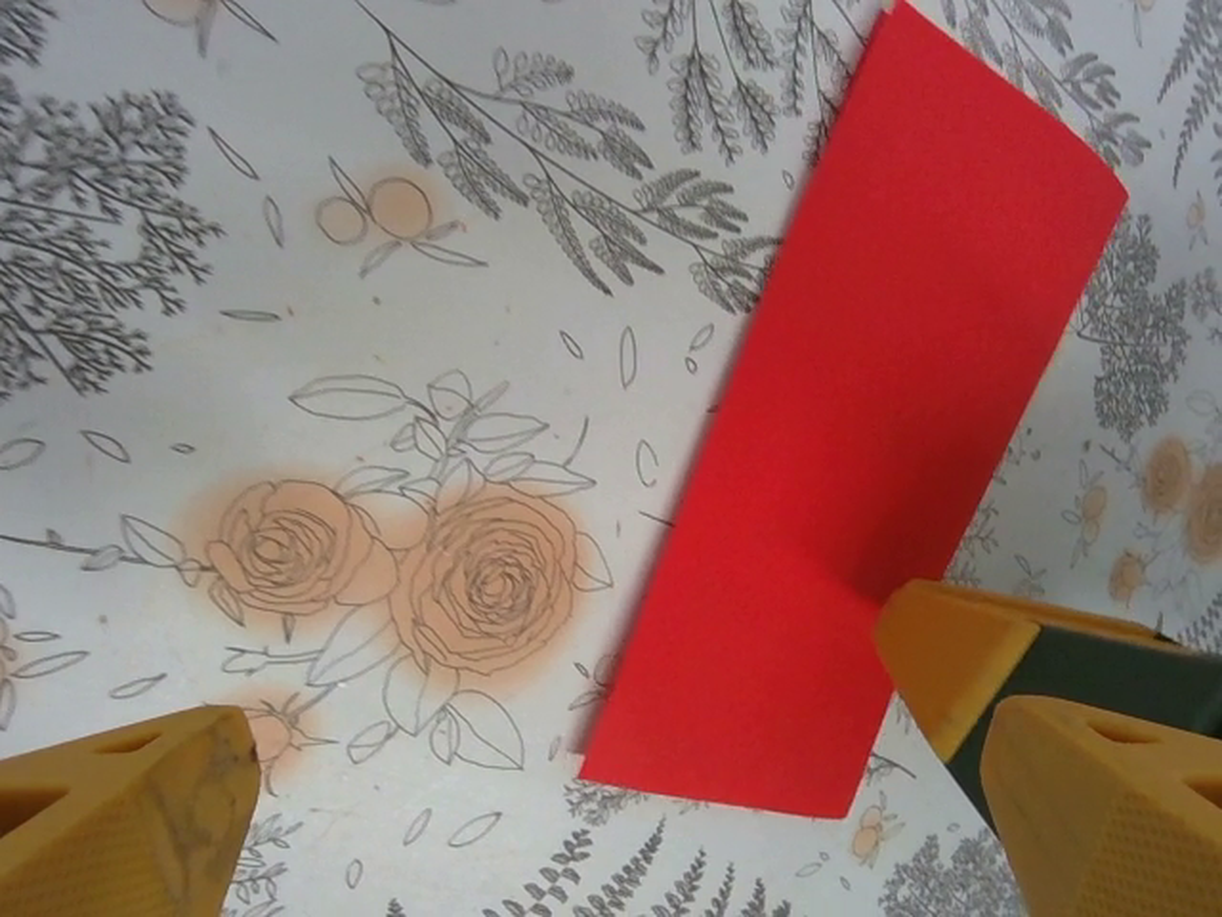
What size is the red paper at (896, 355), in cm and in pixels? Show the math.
Physical size ~ 20.8 cm
Edge pixels: (705, 799), (1011, 88)
Apparent size = sqrt((1011 - 705)**2 + (799 - 88)**2) = 774 px
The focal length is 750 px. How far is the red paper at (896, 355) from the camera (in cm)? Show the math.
Distance = focal length * physical size / apparent size = 750 * 20.8 / 774 = 20.2 cm
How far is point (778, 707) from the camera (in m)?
0.204
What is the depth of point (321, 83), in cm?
13.1
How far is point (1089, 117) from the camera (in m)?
0.220
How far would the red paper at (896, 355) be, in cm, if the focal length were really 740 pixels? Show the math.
Distance = focal length * physical size / apparent size = 740 * 20.8 / 774 = 19.9 cm
